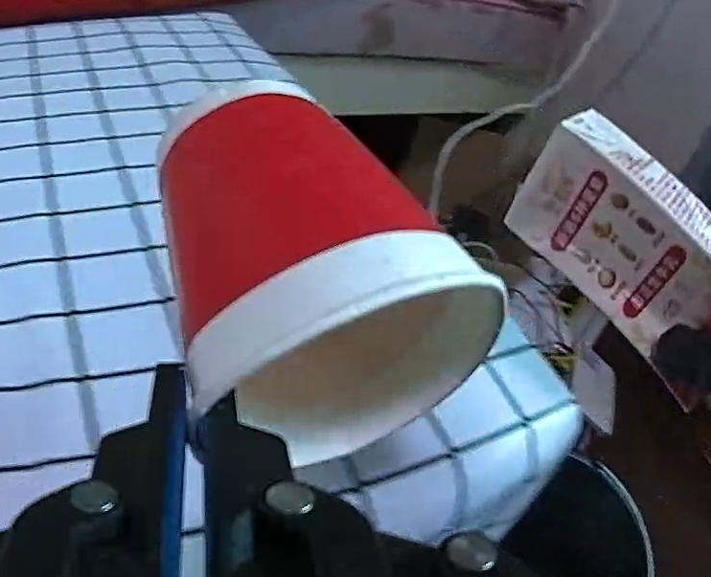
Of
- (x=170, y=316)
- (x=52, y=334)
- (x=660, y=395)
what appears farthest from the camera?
(x=660, y=395)

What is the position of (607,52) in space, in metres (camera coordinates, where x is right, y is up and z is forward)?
(0.500, 0.413, 0.964)

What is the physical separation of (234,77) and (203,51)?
63 millimetres

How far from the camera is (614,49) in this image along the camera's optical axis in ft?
3.125

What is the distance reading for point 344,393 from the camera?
15.1 centimetres

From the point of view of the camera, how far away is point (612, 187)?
19.2 centimetres

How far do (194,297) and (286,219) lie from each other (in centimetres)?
2.4

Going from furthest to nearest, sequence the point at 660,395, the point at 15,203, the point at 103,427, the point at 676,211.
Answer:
the point at 660,395 > the point at 15,203 > the point at 103,427 > the point at 676,211

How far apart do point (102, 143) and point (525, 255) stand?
0.788 m

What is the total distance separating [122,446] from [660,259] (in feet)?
0.597

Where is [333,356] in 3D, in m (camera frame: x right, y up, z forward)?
(-0.005, -0.018, 0.154)

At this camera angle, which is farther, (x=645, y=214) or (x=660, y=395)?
(x=660, y=395)

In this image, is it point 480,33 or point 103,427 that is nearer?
point 103,427

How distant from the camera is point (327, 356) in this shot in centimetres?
15.4

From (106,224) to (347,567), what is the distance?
0.271m

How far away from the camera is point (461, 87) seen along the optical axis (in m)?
0.946

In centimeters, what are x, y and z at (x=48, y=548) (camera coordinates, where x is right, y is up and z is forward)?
(-3.6, -3.4, 6.1)

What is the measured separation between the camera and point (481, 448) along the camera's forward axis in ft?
0.824

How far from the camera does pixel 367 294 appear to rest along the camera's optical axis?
98 millimetres

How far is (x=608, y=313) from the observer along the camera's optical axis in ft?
0.693

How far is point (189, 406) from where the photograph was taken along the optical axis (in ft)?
0.349

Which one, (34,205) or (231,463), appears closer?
(231,463)

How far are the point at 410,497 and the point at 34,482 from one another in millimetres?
145
